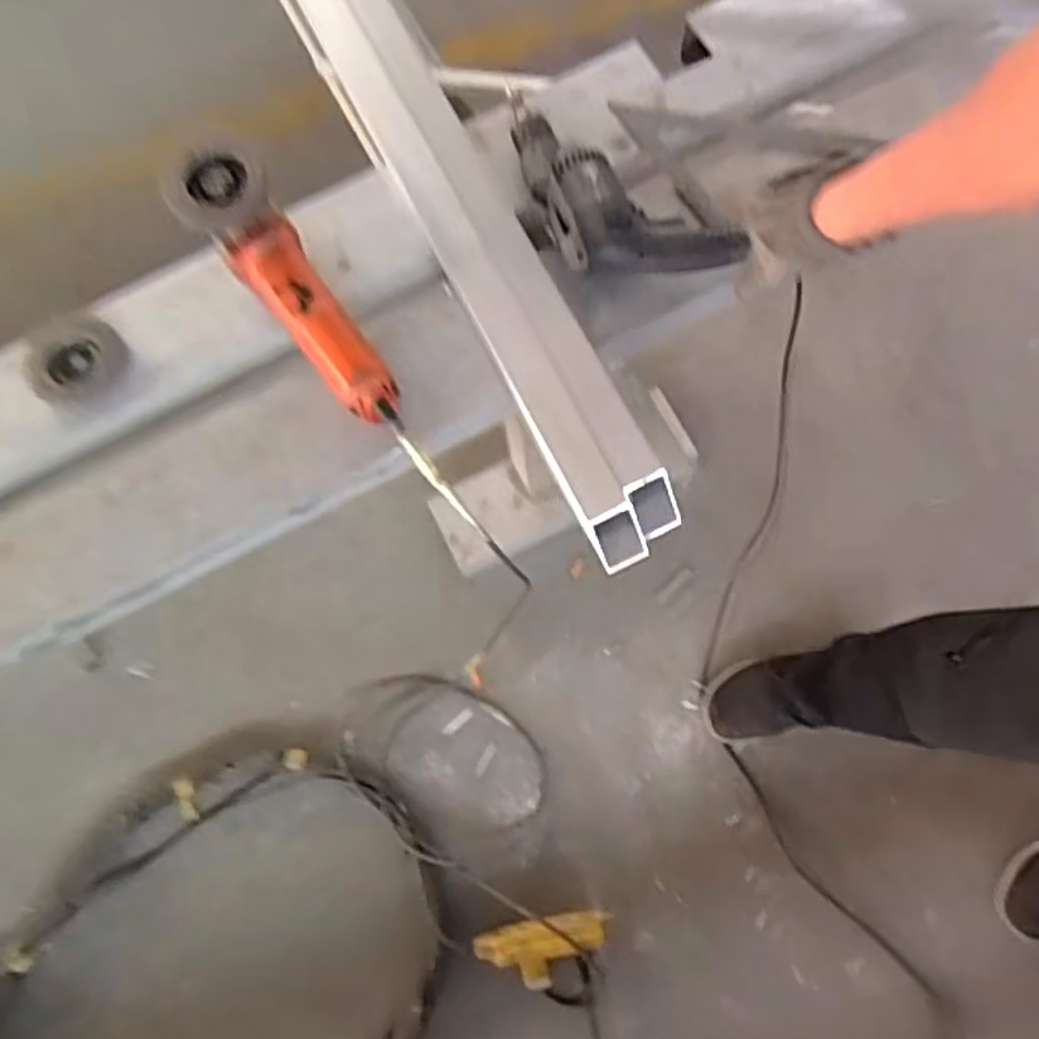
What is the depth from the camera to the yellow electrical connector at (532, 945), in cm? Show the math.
Edges: (473, 953), (605, 927)
Actual span across the line of sight ~ 17.7 cm
Span in pixels = sqrt((605 - 473)**2 + (953 - 927)**2) = 135 px
Focal length ~ 830 px
Distance from the camera = focal length * actual span / span in pixels = 830 * 17.7 / 135 = 108.8 cm
